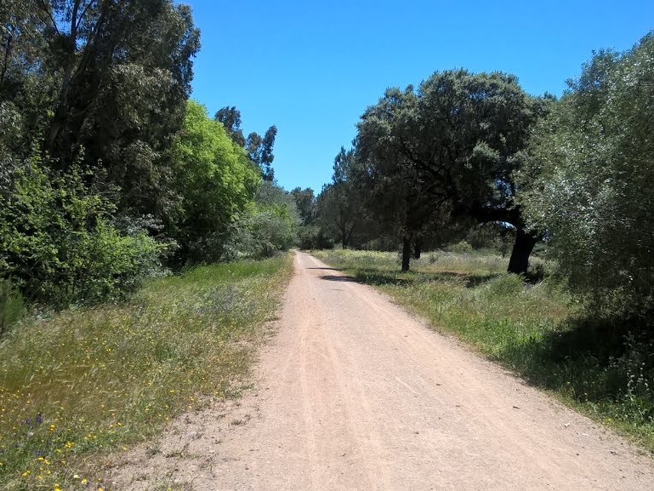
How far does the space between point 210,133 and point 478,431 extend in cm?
2720

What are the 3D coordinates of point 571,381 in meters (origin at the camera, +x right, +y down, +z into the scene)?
(3.96, 2.20, 7.11)

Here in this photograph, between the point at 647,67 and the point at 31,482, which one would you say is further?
the point at 647,67

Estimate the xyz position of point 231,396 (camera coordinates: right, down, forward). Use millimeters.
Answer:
(-1191, 1913, 5996)

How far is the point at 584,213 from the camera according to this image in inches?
320

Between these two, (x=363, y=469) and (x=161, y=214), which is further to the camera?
(x=161, y=214)

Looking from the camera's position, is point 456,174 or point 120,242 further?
point 456,174

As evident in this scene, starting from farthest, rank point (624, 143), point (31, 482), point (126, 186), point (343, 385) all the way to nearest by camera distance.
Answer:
point (126, 186) → point (624, 143) → point (343, 385) → point (31, 482)

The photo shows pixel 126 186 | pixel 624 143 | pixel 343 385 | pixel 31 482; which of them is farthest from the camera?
pixel 126 186

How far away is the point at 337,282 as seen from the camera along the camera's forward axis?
2351 cm

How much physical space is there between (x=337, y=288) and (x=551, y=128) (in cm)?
1047

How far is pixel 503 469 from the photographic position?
13.5 ft

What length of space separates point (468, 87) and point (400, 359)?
1843 centimetres

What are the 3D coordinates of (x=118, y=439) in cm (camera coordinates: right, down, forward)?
(-193, 181, 451)

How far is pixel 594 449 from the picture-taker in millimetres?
4698

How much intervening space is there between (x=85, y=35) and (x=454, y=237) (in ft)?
86.7

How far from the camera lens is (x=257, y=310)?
12527 mm

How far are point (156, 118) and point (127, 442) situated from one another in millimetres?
17504

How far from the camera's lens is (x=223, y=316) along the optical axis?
35.4 feet

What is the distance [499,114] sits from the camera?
71.8 feet

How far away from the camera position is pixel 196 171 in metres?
28.4

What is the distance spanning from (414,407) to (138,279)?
9639mm

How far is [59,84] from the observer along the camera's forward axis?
17418mm
